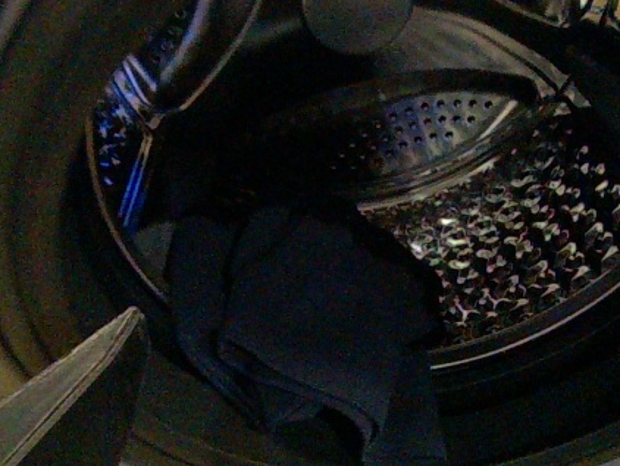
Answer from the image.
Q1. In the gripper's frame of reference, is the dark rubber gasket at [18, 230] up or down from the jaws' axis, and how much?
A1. down 1.4 inches

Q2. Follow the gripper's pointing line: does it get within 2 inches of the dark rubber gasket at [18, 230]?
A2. no

